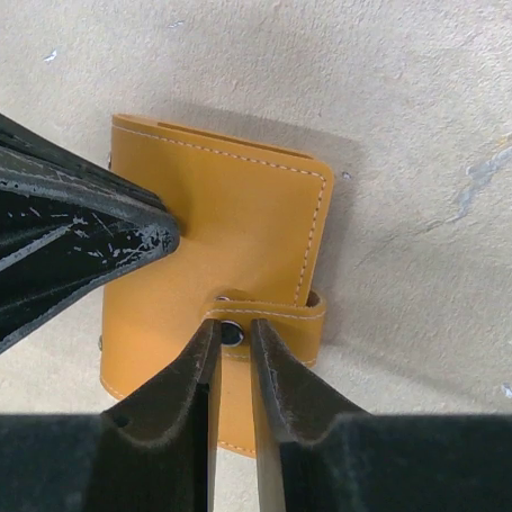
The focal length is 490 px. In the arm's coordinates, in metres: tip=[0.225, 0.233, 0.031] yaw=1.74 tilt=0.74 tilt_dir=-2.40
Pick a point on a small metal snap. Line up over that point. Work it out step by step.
Small metal snap: pixel (232, 332)
Going straight down, the gripper lands at: (238, 325)
Offset right in the picture ≈ -0.001 m
Offset up in the picture ≈ -0.003 m
Picture right, in the arm's axes = (cos(yaw), sin(yaw)) = (cos(1.74), sin(1.74)) = (-0.168, 0.986)
Picture up, in the arm's axes = (-sin(yaw), cos(yaw)) = (-0.986, -0.168)
Move = offset right × picture right + offset up × picture up = -0.001 × (-0.168, 0.986) + (-0.003) × (-0.986, -0.168) = (0.003, 0.000) m
Goal = tip + move = (0.225, 0.233) + (0.003, 0.000) = (0.228, 0.233) m
Distance to move = √(0.003² + 0.000²) = 0.003 m
Already lined up (within 0.02 m)? 0.003 < 0.02, so yes
